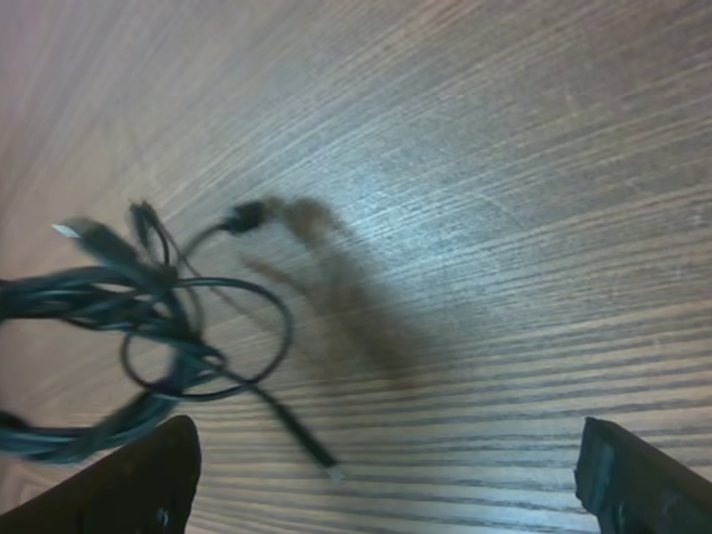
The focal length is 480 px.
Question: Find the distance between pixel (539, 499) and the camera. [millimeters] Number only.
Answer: 173

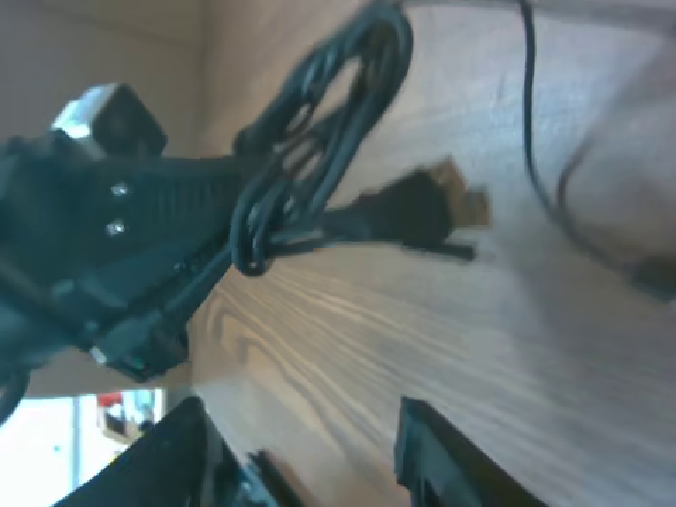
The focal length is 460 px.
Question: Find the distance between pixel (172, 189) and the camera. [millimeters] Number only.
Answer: 170

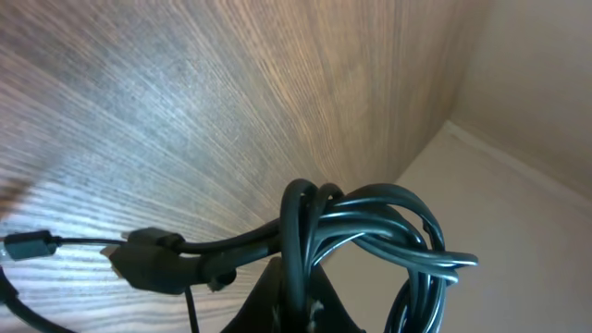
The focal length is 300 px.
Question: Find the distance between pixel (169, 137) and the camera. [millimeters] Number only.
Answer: 190

